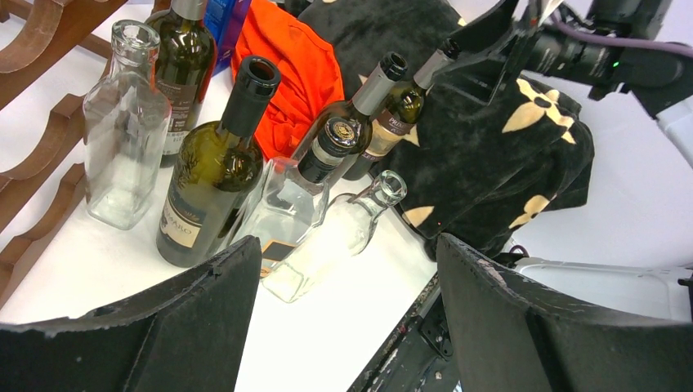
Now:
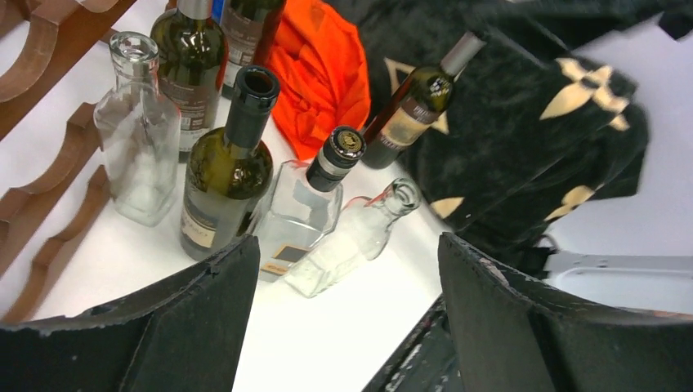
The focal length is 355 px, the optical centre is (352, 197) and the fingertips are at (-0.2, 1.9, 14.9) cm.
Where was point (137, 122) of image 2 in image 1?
[127, 114]
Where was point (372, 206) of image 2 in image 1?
[357, 201]
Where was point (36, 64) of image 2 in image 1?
[36, 42]
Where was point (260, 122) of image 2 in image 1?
[258, 111]
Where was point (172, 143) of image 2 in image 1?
[158, 140]
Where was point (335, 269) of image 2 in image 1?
[315, 274]
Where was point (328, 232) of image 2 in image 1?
[317, 225]
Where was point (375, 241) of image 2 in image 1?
[361, 234]
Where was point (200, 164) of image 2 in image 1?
[192, 155]
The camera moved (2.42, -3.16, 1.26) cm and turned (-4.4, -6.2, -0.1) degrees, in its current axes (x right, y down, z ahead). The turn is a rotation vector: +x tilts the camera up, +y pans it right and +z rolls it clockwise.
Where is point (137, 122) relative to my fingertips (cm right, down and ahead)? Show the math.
Same point in image 1: (127, 114)
Lens distortion: small
Corrected for the turn = (127, 114) rotated by (4.4, 6.2, 0.1) degrees = (174, 90)
Parallax in x = 174 − 137 = 37 px
Pixels from centre = 174 − 352 = -178 px
Depth = (focal length × move right − pixels from centre × move ahead) ÷ parallax = (355 × 2.42 − (-178) × 1.26) ÷ 37 = (859.1 − (-224.28)) ÷ 37 = 1083.38 ÷ 37 = 29.3 cm
Right of the camera ≈ -18.0 cm
Down from the camera ≈ -6.2 cm
From the fingertips = (right, down, depth) − fingertips = (-18.0, -6.2, 29.3) − (-0.2, 1.9, 14.9) = (-17.8, -8.1, 14.4) cm
Between the fingers? no
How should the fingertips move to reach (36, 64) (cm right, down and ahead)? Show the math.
Same point in image 1: (36, 42)
Lens distortion: small
Corrected for the turn = (36, 42) rotated by (4.4, 6.2, 0.1) degrees = (90, 23)
Parallax in x = 90 − 36 = 54 px
Pixels from centre = 90 − 352 = -262 px
Depth = (focal length × move right − pixels from centre × move ahead) ÷ parallax = (355 × 2.42 − (-262) × 1.26) ÷ 54 = (859.1 − (-330.12)) ÷ 54 = 1189.22 ÷ 54 = 22.0 cm
Right of the camera ≈ -19.8 cm
Down from the camera ≈ -8.4 cm
From the fingertips = (right, down, depth) − fingertips = (-19.8, -8.4, 22.0) − (-0.2, 1.9, 14.9) = (-19.6, -10.3, 7.1) cm
Between the fingers? no
